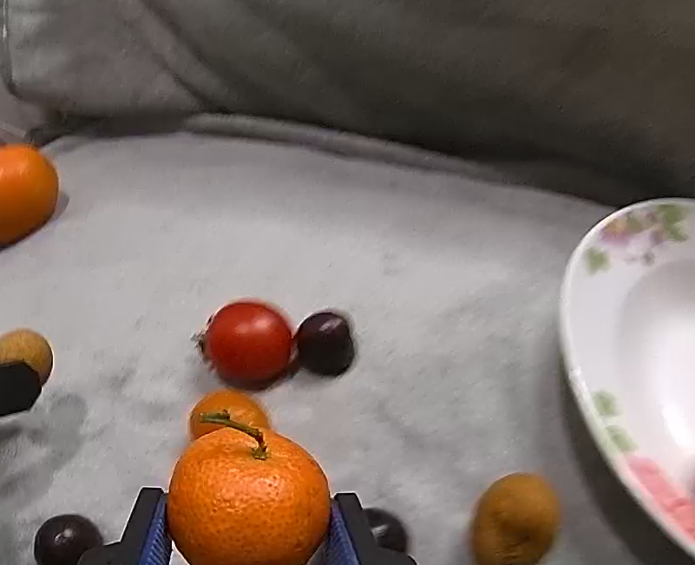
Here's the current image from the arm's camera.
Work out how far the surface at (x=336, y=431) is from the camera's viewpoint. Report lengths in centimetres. Estimated at 18.2 cm.
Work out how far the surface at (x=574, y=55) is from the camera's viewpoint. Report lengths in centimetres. Estimated at 22.4 cm.
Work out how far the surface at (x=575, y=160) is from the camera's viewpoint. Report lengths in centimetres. Estimated at 27.1 cm.
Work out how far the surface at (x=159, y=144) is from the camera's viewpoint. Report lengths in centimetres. Estimated at 36.8 cm.
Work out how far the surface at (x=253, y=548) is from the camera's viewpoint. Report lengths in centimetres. Estimated at 9.3 cm.
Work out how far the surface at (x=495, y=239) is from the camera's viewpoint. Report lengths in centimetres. Estimated at 25.3 cm.
